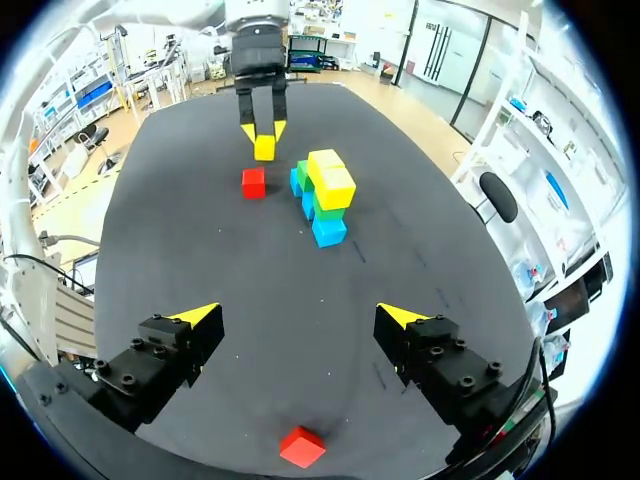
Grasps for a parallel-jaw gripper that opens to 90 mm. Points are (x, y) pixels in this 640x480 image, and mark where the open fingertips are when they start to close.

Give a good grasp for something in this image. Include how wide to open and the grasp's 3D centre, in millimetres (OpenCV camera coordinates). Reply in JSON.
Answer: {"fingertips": [[237, 188], [272, 186]], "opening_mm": 51, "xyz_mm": [-74, -66, 291]}

